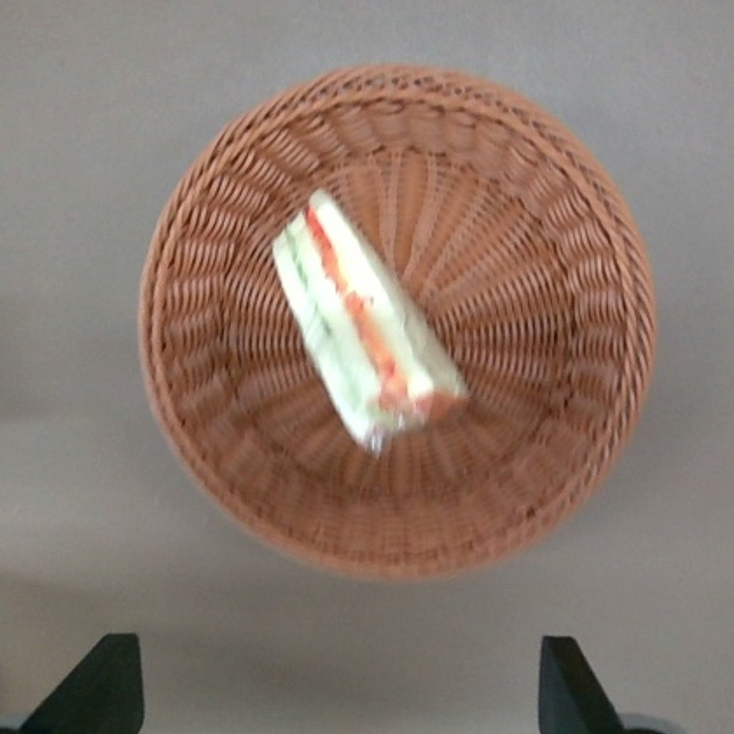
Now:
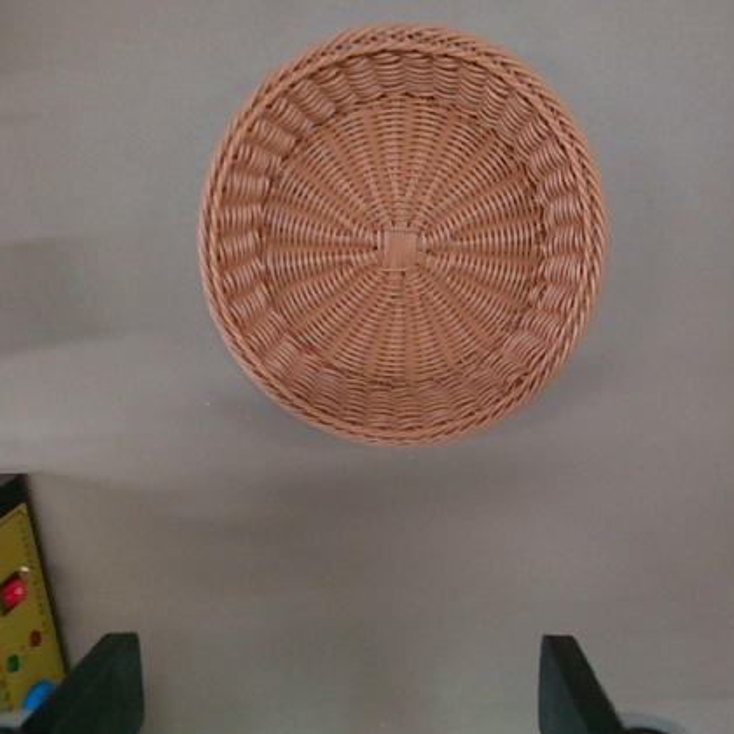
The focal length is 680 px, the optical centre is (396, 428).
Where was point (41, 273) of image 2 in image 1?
out of view
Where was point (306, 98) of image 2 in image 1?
[282, 151]
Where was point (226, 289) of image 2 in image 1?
[172, 383]
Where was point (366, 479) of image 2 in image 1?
[342, 596]
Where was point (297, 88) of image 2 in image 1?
[269, 140]
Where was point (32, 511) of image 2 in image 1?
out of view
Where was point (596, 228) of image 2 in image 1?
[642, 335]
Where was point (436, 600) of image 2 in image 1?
[418, 732]
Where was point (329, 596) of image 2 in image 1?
[294, 721]
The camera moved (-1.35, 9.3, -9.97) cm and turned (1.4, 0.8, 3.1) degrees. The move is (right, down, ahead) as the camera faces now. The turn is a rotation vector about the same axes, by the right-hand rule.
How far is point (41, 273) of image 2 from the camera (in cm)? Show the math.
In image 1: out of view, so can't triangulate
Estimated depth ≈ 54.5 cm
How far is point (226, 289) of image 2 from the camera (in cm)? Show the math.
In image 1: (172, 383)
Lens distortion: small
Corrected for the turn = (172, 383) rotated by (-1.4, -0.8, -3.1) degrees = (160, 412)
Disparity in y = 412 − 289 = 123 px
Pixels from centre = 412 − 428 = -16 px
Depth = (focal length × move down − pixels from centre × move ahead) / disparity = (680 × 9.3 − (-16) × (-9.97)) / 123 = (6324 − 159.52) / 123 = 6164.48 / 123 = 50.1 cm
